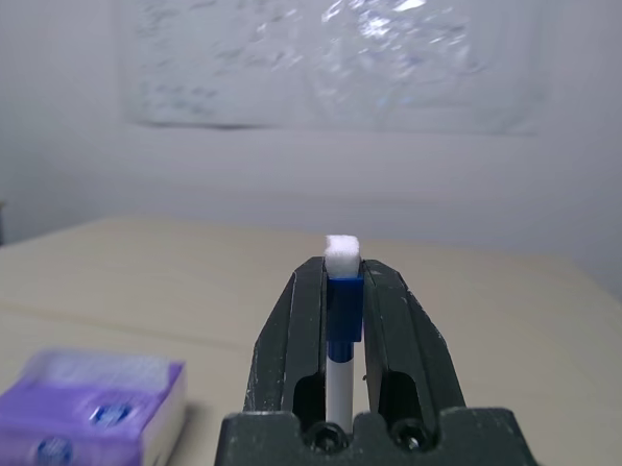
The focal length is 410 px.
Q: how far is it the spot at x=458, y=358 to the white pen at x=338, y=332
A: 0.440 m
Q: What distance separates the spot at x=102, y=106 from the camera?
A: 1.478 m
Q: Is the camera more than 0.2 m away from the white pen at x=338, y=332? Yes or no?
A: no
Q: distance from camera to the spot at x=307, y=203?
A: 1.382 m
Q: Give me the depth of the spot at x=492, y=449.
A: 0.058 m
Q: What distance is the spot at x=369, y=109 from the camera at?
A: 1.266 m
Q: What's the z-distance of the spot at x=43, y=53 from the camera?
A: 1.480 m
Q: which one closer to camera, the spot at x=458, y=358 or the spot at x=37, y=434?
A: the spot at x=37, y=434
